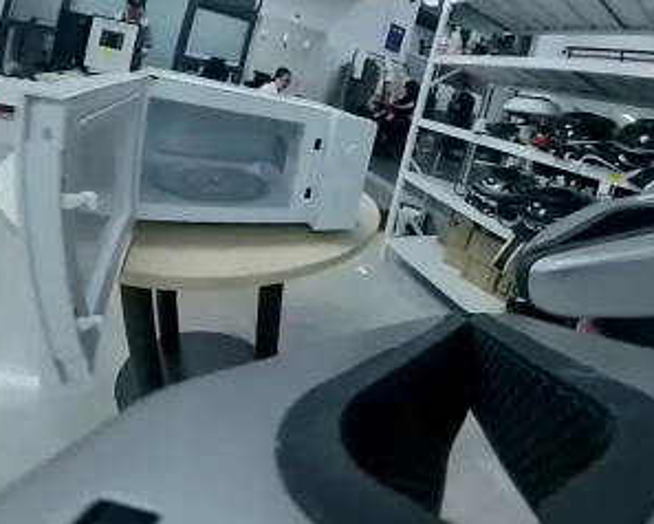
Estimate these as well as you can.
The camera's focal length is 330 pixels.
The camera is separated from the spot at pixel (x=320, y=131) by 0.71 meters.
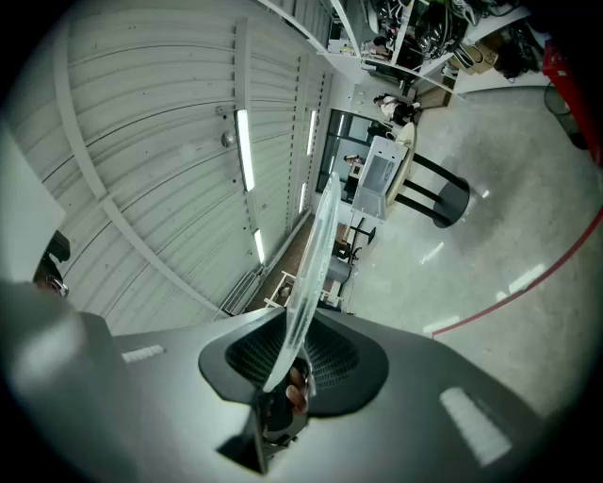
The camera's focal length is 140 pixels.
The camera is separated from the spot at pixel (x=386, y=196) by 1.15 meters.
